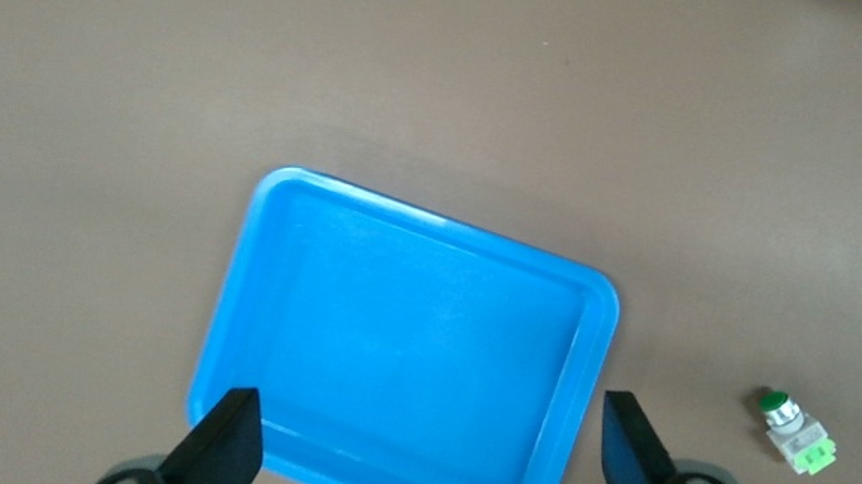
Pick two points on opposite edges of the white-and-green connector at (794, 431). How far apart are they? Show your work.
Actual size ≈ 4.0 cm
Edges: (775, 446), (813, 417)
Apparent size = √((813 - 775)² + (446 - 417)²) = 48 px
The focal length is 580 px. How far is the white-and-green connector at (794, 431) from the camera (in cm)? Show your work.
Depth = focal length · actual size / apparent size = 580 · 4.0 / 48 = 48.3 cm
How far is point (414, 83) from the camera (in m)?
0.52
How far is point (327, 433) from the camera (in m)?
0.53
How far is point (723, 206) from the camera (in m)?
0.50
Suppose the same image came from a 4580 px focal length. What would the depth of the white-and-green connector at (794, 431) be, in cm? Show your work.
Depth = focal length · actual size / apparent size = 4580 · 4.0 / 48 = 381.7 cm
